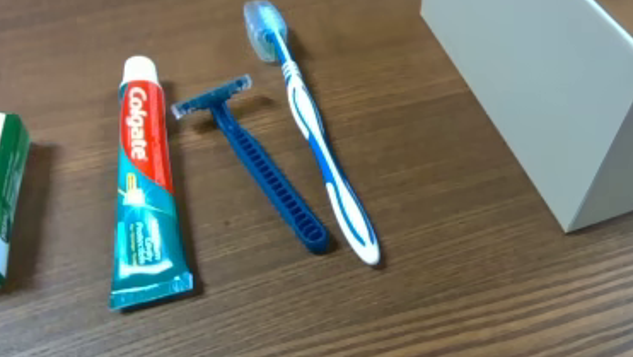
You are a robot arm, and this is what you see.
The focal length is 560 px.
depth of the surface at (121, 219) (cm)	26.0
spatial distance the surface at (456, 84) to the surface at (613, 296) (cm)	14.8
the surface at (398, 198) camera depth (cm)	26.7
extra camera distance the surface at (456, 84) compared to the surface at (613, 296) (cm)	9.1
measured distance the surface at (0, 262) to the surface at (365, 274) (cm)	15.4
